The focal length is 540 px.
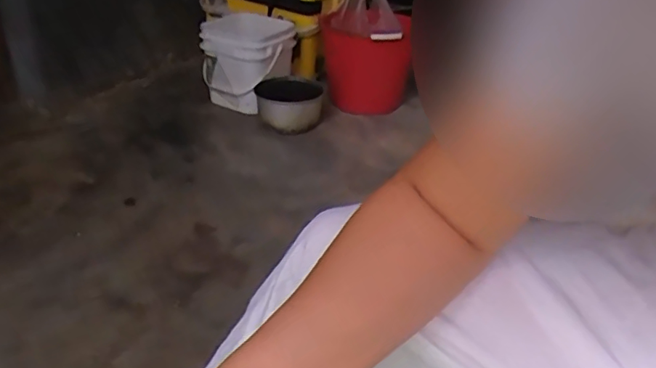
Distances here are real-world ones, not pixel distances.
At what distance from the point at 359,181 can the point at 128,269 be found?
63.6 centimetres

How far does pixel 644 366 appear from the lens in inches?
15.74

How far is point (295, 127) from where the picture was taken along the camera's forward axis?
1577mm

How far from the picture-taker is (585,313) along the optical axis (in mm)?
419

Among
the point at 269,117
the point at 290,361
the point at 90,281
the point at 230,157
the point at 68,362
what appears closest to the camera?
the point at 290,361

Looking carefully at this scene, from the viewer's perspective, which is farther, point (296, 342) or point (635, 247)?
point (635, 247)

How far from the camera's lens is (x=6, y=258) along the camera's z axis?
1020 mm

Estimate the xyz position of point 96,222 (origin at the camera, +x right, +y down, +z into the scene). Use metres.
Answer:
(-0.503, 0.083, 1.154)

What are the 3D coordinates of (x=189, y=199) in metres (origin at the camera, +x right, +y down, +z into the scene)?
(-0.324, 0.037, 1.251)

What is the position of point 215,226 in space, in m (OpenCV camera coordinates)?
(-0.251, 0.095, 1.190)

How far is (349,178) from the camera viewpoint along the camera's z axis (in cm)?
143.4

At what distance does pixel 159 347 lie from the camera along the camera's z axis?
0.89 metres

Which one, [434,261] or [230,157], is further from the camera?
[230,157]

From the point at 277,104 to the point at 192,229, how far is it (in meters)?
0.53

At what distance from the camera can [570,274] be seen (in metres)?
0.43

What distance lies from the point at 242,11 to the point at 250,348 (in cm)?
149.7

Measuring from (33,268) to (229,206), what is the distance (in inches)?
16.80

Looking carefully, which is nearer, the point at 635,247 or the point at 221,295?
the point at 635,247

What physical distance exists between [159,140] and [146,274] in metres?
0.47

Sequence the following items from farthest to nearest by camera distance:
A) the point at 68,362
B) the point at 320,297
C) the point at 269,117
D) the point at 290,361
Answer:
1. the point at 269,117
2. the point at 68,362
3. the point at 320,297
4. the point at 290,361

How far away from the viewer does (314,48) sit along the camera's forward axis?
70.85 inches

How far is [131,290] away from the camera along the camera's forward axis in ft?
3.25

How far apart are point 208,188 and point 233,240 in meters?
0.17
